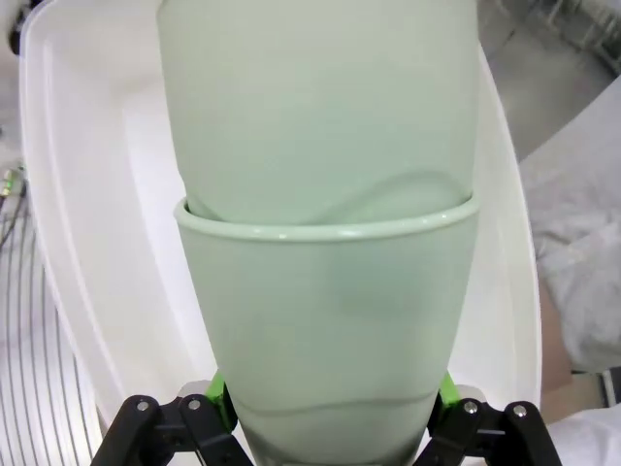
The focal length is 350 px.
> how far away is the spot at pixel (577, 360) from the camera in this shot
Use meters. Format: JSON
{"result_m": 0.416}
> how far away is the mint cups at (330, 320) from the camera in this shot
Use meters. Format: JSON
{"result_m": 0.066}
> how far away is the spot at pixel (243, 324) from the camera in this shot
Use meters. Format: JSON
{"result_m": 0.072}
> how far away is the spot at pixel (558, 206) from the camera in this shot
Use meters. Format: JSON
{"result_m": 0.475}
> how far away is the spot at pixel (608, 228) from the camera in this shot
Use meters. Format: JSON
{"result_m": 0.400}
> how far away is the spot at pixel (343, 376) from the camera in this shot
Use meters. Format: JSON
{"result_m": 0.073}
